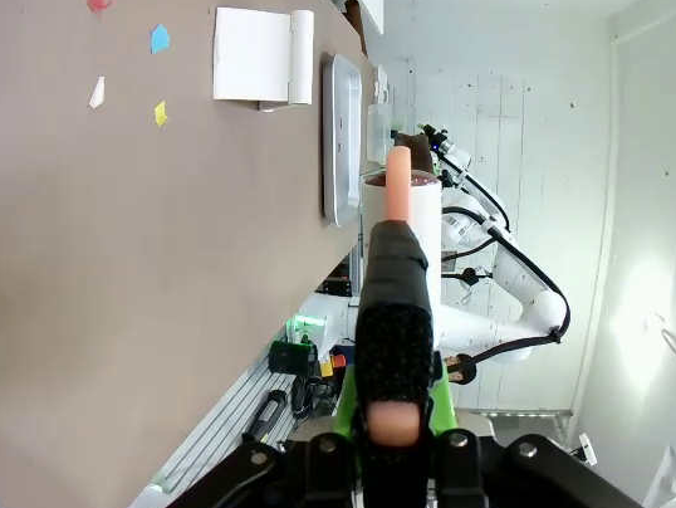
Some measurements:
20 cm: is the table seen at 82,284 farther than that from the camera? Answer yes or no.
yes
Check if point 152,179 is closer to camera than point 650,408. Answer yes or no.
yes
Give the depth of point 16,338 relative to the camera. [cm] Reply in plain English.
Looks like 22.6 cm.
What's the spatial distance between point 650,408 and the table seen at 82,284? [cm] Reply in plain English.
It's about 322.4 cm.
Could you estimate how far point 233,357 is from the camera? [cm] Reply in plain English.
Roughly 53.8 cm from the viewpoint.
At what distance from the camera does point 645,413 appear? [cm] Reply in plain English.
That's 243.7 cm.
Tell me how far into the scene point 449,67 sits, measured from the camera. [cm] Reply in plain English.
About 355.2 cm.
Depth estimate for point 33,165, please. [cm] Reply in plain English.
I'd say 23.4 cm.
